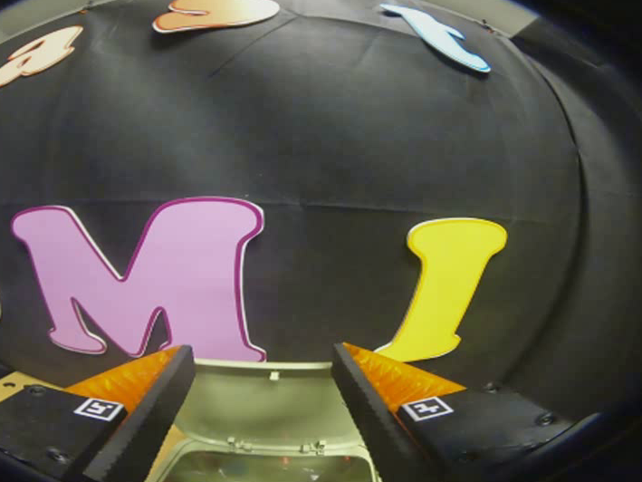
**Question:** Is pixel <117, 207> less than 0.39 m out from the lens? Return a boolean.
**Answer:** True

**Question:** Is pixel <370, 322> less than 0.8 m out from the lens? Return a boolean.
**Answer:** True

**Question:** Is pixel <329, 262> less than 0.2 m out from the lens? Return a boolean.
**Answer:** False

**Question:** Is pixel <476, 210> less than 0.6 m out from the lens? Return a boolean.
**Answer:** True

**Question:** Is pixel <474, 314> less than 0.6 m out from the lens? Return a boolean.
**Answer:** True

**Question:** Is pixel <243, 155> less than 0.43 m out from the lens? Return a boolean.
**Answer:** True

